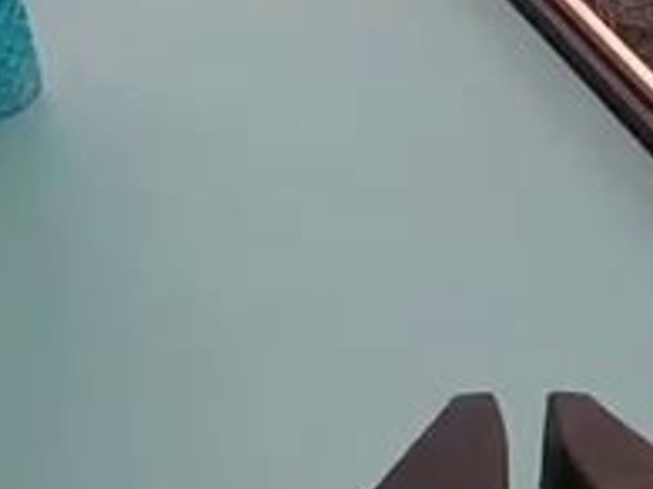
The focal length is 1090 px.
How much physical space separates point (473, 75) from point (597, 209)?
0.366 ft

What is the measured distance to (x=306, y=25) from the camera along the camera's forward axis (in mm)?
622

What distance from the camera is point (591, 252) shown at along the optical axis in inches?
20.58

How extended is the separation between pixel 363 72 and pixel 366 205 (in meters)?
0.10

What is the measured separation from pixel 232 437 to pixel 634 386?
0.584 ft

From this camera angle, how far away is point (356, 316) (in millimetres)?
498

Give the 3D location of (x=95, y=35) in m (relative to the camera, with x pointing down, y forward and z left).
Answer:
(-0.114, 0.611, 0.124)

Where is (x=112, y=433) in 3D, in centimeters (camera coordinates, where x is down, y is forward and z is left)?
(7.8, 45.6, 8.6)

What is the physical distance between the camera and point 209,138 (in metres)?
0.56

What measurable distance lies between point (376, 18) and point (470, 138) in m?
0.10

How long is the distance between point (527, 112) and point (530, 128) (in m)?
0.01

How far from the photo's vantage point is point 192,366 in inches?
18.84

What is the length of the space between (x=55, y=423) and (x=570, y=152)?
11.41 inches

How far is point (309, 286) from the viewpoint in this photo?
508 millimetres

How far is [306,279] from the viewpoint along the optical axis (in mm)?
510

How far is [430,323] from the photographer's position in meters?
0.50

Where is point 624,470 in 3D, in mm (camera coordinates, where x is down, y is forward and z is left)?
(18, 84, -24)

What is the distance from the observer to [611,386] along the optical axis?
47.5 centimetres
